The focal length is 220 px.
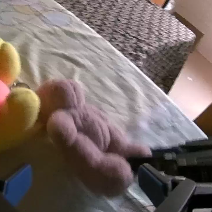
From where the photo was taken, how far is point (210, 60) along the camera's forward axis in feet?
7.342

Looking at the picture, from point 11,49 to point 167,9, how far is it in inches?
65.51

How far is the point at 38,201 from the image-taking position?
0.199 m

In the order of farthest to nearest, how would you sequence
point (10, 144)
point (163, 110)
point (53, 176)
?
1. point (163, 110)
2. point (53, 176)
3. point (10, 144)

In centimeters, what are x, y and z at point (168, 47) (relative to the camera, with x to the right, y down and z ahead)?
(24.8, -23.0, 81.8)

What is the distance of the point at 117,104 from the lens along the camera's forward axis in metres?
0.323

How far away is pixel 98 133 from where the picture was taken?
0.685 feet

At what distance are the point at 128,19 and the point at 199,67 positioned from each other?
157.4 cm

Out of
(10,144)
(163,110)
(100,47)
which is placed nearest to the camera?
(10,144)

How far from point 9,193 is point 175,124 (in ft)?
0.963

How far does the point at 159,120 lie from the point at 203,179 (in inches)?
7.47

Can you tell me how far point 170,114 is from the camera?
1.158 ft

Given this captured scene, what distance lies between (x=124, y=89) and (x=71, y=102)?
150mm

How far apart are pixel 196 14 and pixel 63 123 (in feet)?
7.886

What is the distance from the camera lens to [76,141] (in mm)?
192

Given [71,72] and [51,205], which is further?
[71,72]

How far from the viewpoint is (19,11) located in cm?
38.6

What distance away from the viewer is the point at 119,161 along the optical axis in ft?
0.630

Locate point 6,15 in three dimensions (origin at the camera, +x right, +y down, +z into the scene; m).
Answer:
(-0.191, -0.180, 0.366)

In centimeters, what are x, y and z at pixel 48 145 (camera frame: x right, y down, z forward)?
(-6.6, 4.5, 24.2)

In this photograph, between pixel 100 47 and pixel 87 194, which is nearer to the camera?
pixel 87 194

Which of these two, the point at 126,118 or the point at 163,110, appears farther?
the point at 163,110

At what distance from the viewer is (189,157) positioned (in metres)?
0.174
